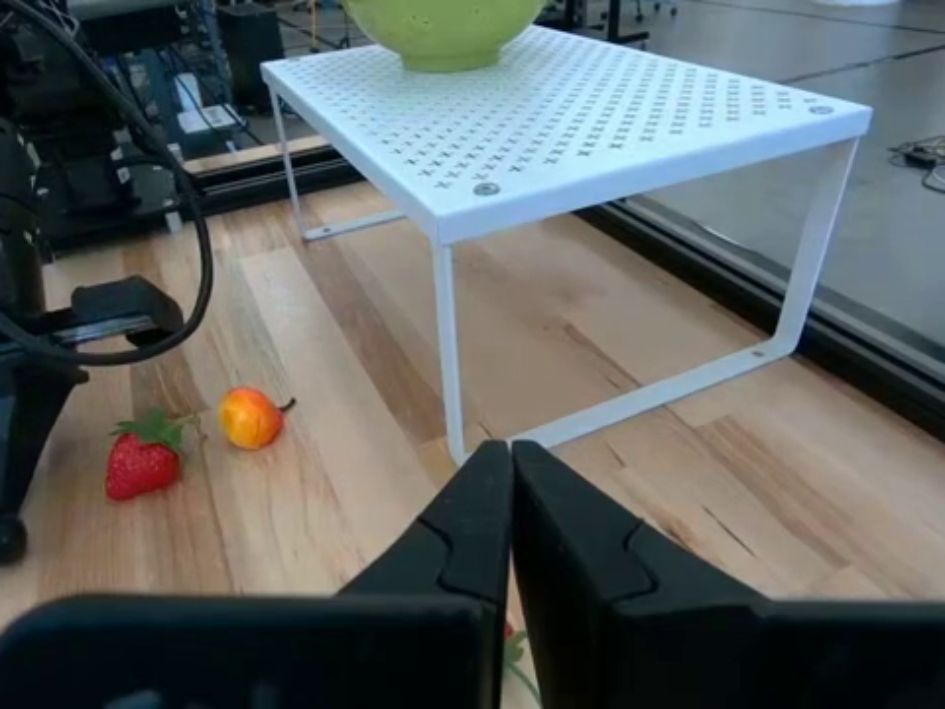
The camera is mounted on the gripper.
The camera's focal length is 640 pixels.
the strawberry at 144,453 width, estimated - 1.2 inches
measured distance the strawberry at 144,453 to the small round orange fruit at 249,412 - 2.0 inches
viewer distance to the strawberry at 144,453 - 11.9 inches
